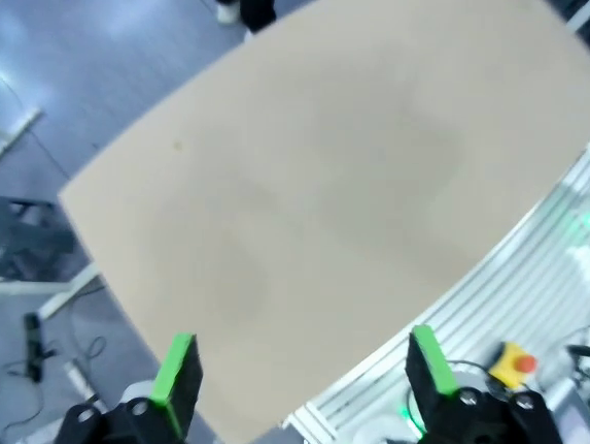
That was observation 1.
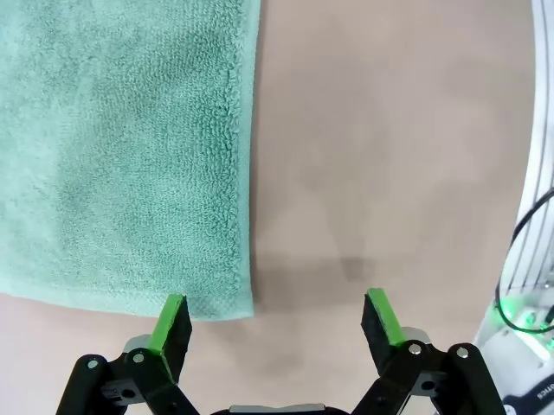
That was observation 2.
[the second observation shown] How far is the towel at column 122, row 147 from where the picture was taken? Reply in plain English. Roughly 131 mm from the viewpoint.
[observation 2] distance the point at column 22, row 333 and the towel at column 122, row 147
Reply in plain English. I'd say 185 mm.
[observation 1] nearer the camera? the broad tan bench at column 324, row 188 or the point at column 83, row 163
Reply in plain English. Pretty sure it's the broad tan bench at column 324, row 188.
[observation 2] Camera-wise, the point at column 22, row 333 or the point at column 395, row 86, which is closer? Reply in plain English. It's the point at column 395, row 86.
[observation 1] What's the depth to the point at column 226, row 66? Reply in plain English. Roughly 679 mm.
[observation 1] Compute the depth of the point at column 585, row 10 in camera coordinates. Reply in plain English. The point at column 585, row 10 sits about 1156 mm away.
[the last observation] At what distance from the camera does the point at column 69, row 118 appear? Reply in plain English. Somewhere near 125 mm.
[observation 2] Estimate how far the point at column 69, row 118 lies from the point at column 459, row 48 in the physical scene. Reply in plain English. Just about 190 mm.
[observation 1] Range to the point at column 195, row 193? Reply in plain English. I'd estimate 640 mm.
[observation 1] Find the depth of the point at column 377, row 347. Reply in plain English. 583 mm from the camera.
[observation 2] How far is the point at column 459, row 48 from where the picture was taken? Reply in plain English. Approximately 116 mm.
